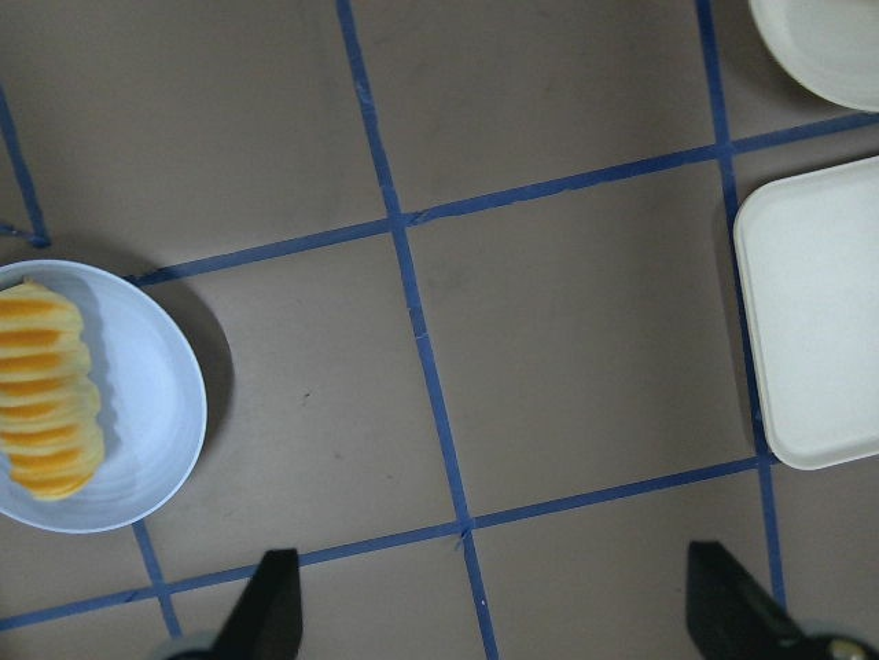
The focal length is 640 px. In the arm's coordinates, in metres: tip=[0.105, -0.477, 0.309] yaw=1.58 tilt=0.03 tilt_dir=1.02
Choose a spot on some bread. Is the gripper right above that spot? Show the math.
Bread: at (48, 391)
Where the gripper would land: (449, 354)
Error right in the picture ~ -0.272 m
Error up in the picture ~ -0.012 m
Picture right, in the arm's axes = (cos(yaw), sin(yaw)) = (cos(1.58), sin(1.58)) = (-0.009, 1.000)
Picture up, in the arm's axes = (-sin(yaw), cos(yaw)) = (-1.000, -0.009)
Move = error right * picture right + error up * picture up = -0.272 * (-0.009, 1.000) + (-0.012) * (-1.000, -0.009) = (0.014, -0.272) m
Goal = tip + move = (0.105, -0.477) + (0.014, -0.272) = (0.119, -0.749) m
Distance to move = sqrt(0.014**2 + (-0.272)**2) = 0.272 m
Lined up (within 0.02 m)? 0.272 >= 0.02, so no
